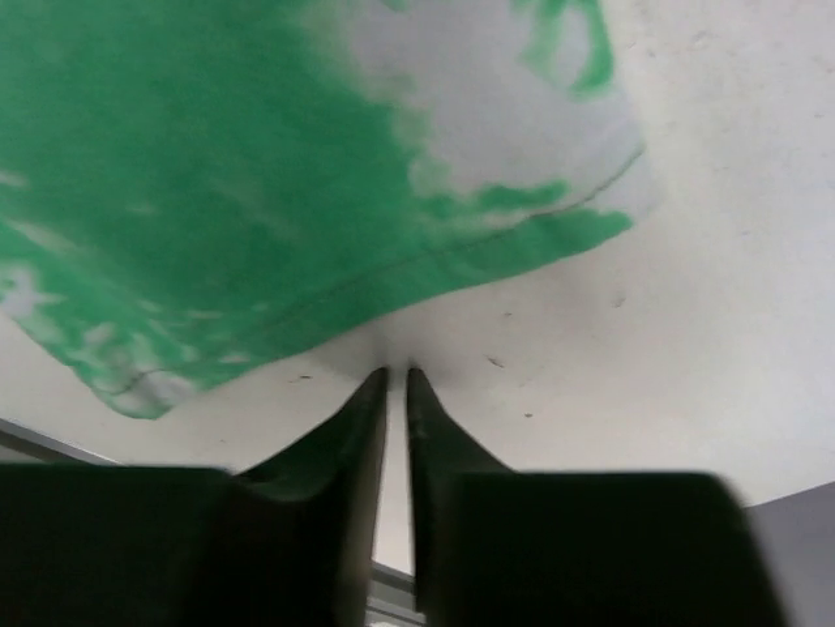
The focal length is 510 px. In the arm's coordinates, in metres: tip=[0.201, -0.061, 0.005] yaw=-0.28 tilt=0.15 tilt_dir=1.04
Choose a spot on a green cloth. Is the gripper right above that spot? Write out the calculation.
Green cloth: at (239, 179)
Where the gripper would land: (396, 378)
Error right in the picture: about -0.030 m
Error up in the picture: about 0.066 m
Picture right, in the arm's axes = (cos(yaw), sin(yaw)) = (cos(-0.28), sin(-0.28)) = (0.961, -0.276)
Picture up, in the arm's axes = (-sin(yaw), cos(yaw)) = (0.276, 0.961)
Move = error right * picture right + error up * picture up = -0.030 * (0.961, -0.276) + 0.066 * (0.276, 0.961) = (-0.011, 0.072) m
Target = tip + move = (0.201, -0.061) + (-0.011, 0.072) = (0.190, 0.011) m
Length of the move = sqrt((-0.011)^2 + 0.072^2) = 0.073 m
Lined up (within 0.02 m)? 0.073 >= 0.02, so no
